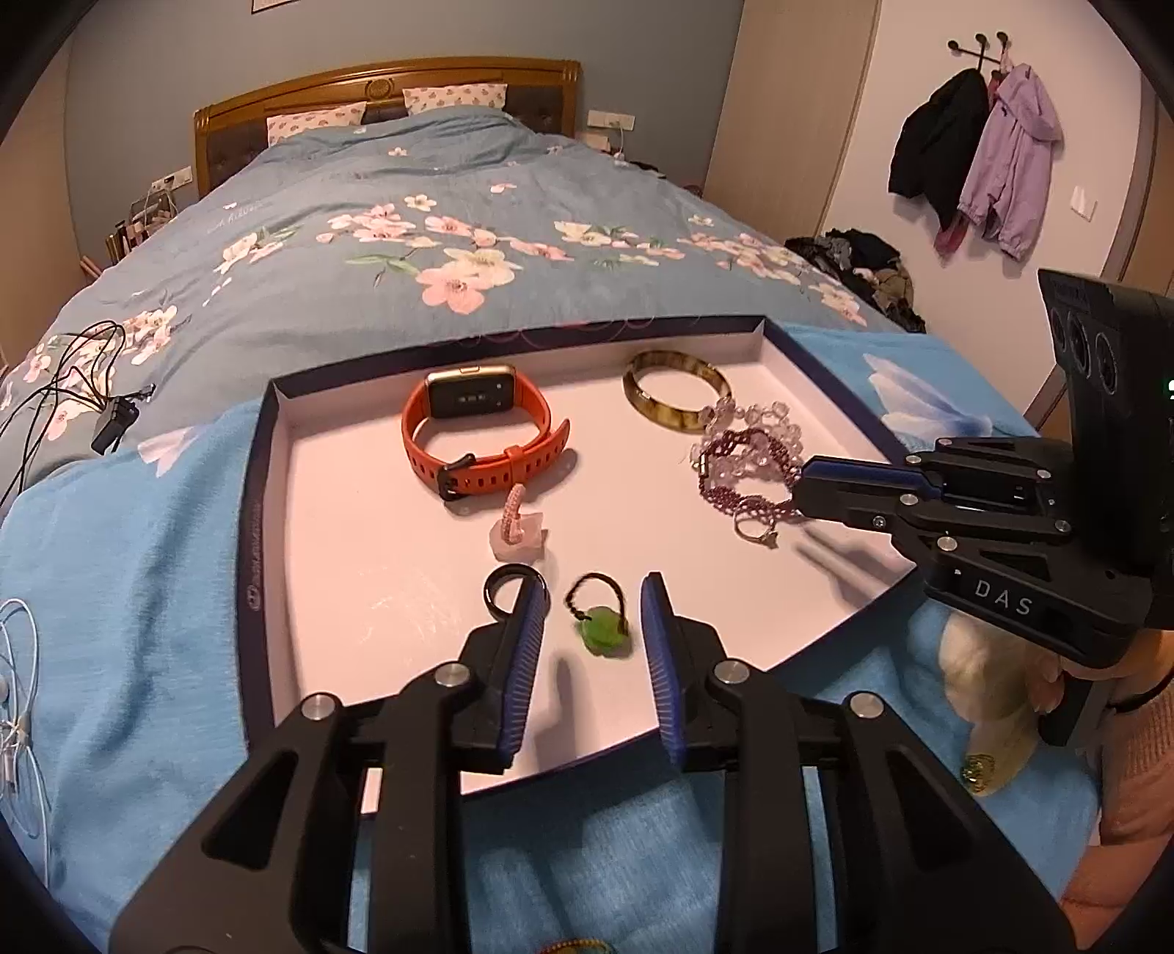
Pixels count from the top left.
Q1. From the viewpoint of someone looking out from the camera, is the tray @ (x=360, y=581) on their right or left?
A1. left

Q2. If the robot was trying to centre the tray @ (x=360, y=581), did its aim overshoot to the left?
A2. no

